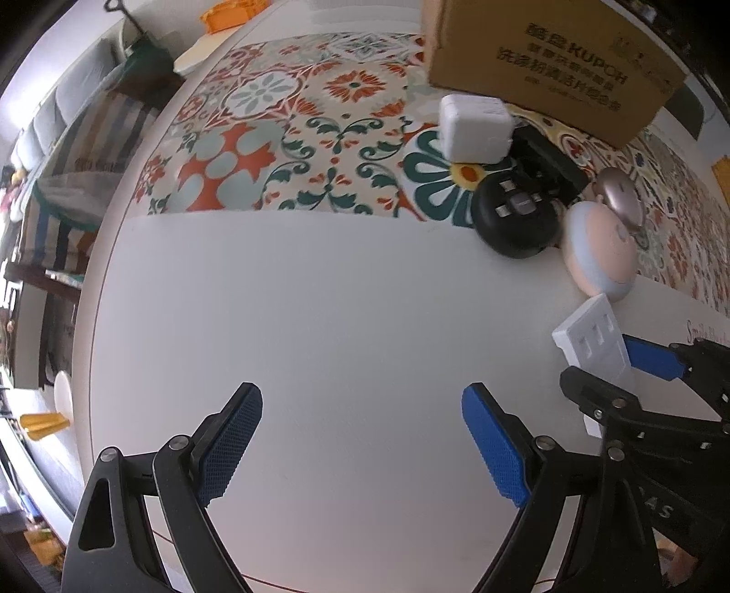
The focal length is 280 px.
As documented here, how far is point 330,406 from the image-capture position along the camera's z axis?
0.143m

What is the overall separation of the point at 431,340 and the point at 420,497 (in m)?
0.090

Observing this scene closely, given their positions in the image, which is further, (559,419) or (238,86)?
(238,86)

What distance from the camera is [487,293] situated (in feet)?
0.490

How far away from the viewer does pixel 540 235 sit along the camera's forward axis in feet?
0.426

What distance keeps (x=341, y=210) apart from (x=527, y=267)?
0.394 feet

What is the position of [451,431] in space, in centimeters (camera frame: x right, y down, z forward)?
(4.9, 6.6, 13.7)

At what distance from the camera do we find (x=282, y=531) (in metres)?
0.129

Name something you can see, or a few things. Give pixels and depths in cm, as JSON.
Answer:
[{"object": "white table", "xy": [319, 296], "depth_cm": 15.4}]

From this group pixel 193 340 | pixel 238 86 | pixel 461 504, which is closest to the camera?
pixel 461 504

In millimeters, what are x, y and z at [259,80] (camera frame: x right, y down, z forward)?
(-105, -236, 201)

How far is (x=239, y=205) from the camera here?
0.168 m

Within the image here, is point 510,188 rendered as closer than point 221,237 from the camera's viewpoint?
Yes

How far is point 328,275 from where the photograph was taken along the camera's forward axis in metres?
0.156

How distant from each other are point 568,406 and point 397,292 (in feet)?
0.433

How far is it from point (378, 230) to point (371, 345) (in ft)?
0.219

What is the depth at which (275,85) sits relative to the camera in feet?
0.643

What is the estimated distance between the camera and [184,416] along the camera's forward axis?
144 mm
